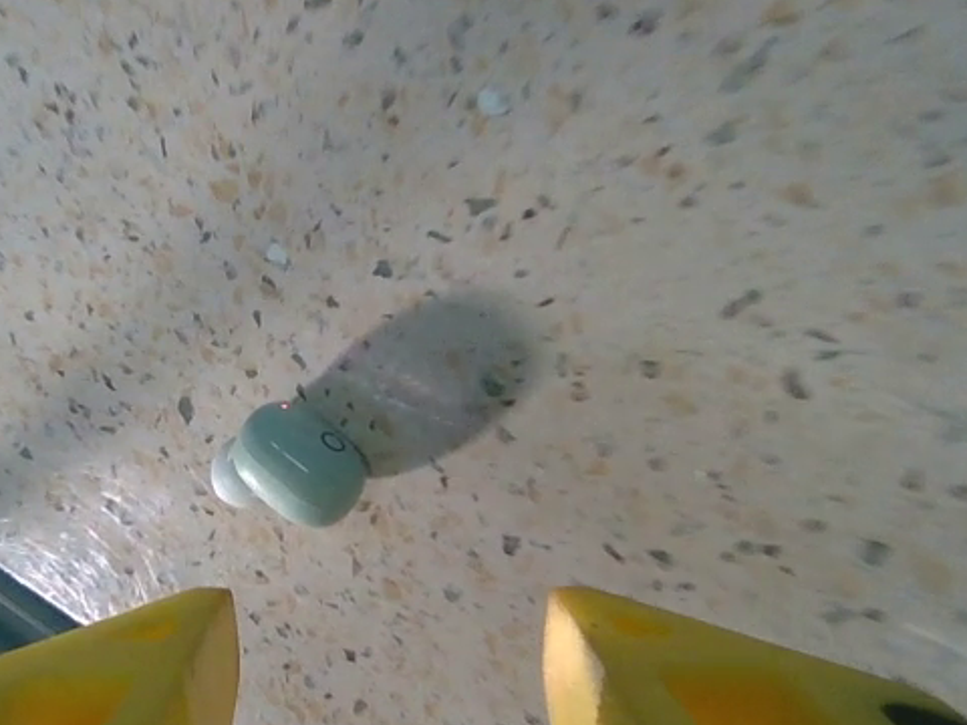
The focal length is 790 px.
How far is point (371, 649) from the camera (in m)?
0.134
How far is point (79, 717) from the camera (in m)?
0.072
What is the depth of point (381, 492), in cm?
12.6
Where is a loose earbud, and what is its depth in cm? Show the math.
Position in the image: (297, 460)
Edge pixels: (240, 429), (339, 518)
Size in pixels = sqrt((339 - 240)^2 + (518 - 429)^2) = 133 px
Physical size ≈ 2.0 cm
Depth = focal length * physical size / size in pixels = 790 * 2.0 / 133 = 11.9 cm
